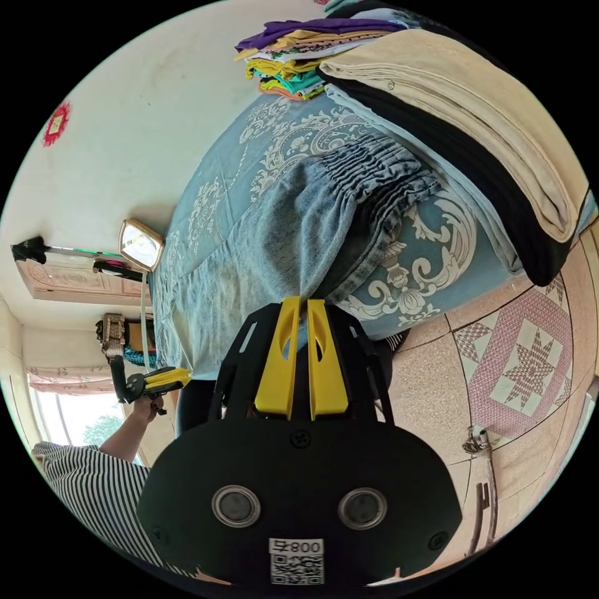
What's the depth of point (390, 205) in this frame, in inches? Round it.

Estimated at 6 inches.

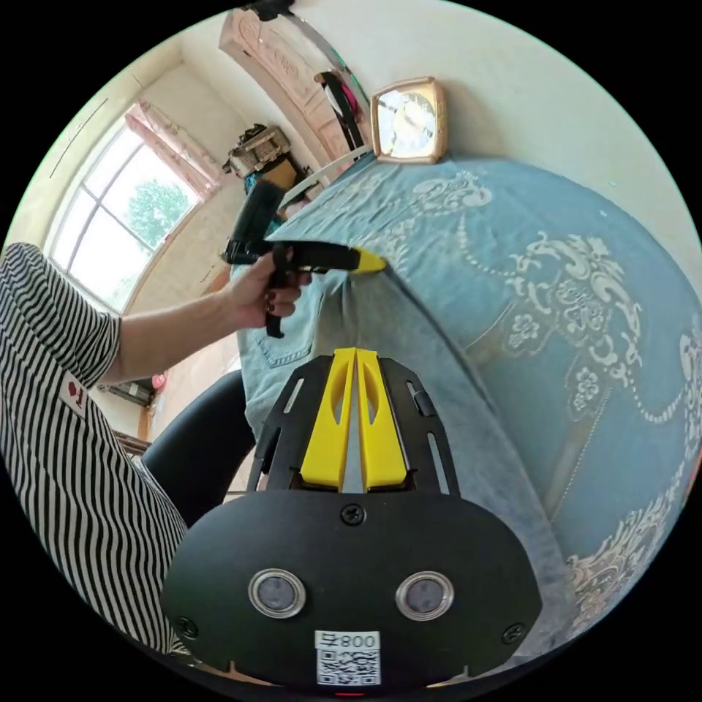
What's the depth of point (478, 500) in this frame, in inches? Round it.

Estimated at 7 inches.

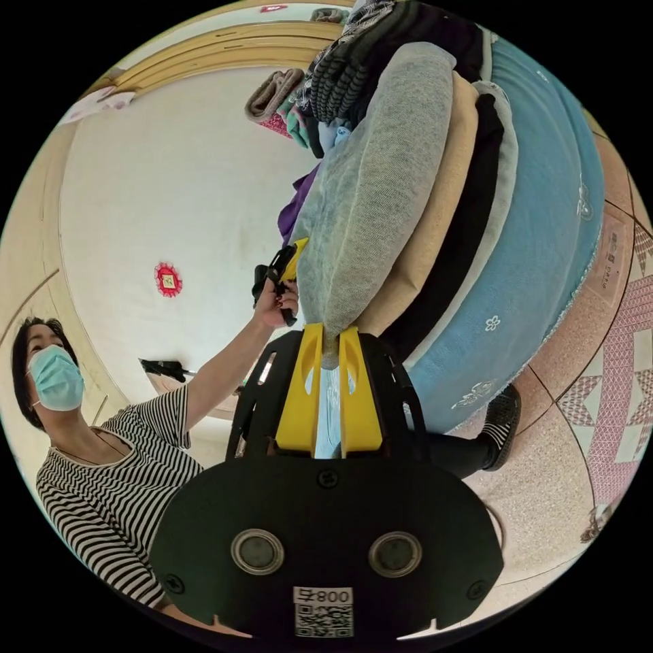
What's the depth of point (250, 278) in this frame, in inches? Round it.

Estimated at 47 inches.

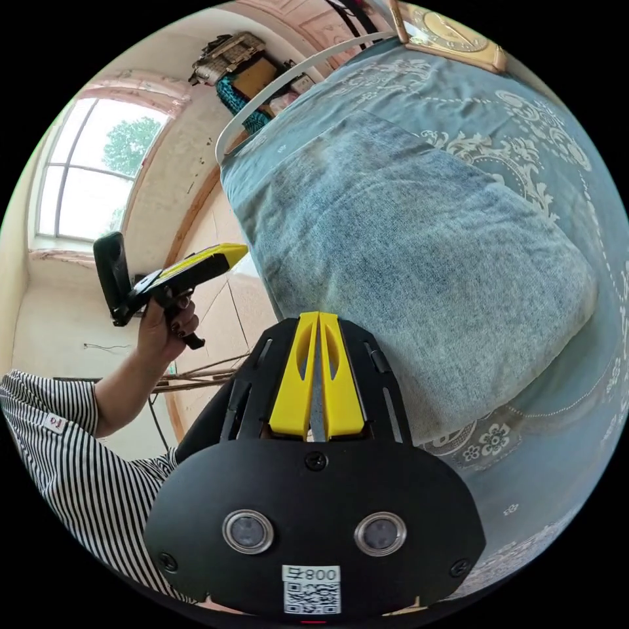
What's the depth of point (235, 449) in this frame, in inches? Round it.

Estimated at 2 inches.

